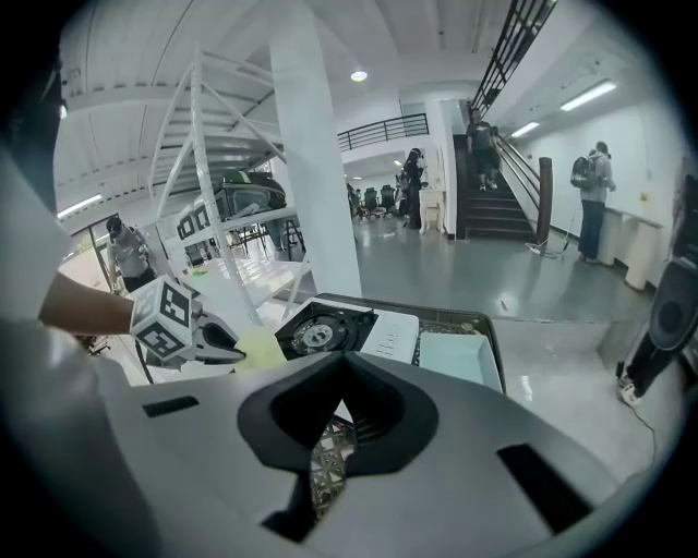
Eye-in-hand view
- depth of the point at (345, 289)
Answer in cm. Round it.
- ~110 cm.
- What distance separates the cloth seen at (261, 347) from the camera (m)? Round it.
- ~0.27 m.
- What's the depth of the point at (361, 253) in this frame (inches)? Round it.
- ~96 in.
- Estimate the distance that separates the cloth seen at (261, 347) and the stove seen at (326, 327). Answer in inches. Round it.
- ~6 in.
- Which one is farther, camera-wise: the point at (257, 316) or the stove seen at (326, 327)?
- The point at (257, 316).
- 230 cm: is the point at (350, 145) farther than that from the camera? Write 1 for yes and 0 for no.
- 1
